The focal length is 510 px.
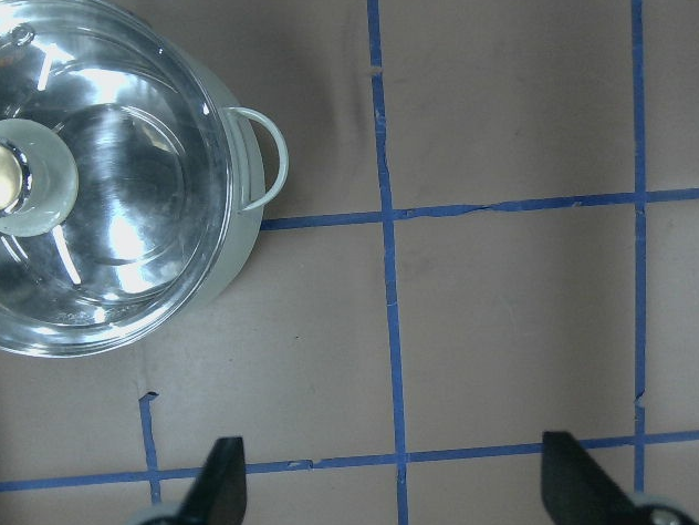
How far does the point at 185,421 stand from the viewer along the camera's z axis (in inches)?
19.71

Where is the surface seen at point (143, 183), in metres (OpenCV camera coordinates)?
(-0.172, -0.066, 0.431)

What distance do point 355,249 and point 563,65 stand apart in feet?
0.82

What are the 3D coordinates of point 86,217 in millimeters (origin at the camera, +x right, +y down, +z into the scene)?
(-220, -38, 431)

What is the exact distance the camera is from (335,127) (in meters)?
0.47

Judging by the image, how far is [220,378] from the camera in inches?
19.51

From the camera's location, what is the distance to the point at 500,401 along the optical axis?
0.50 metres

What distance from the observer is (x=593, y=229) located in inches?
18.85

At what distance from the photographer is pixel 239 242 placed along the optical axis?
1.291 ft

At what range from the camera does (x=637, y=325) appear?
0.49m

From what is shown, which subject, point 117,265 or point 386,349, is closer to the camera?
point 117,265

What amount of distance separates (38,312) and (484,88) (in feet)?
1.35

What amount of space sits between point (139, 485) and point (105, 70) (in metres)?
0.39

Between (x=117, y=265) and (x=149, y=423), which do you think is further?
(x=149, y=423)

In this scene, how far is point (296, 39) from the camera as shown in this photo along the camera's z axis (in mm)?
459

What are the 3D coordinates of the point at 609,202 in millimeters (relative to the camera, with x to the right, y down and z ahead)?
(242, -56, 476)

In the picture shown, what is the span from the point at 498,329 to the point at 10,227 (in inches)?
15.71

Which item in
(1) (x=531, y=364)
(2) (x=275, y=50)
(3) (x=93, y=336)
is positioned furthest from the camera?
(1) (x=531, y=364)

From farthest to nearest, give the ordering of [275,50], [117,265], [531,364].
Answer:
[531,364], [275,50], [117,265]

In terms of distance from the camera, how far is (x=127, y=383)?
1.628ft

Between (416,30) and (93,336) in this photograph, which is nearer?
(93,336)

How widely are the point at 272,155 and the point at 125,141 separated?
0.12 meters

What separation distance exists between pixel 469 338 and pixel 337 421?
0.15 meters
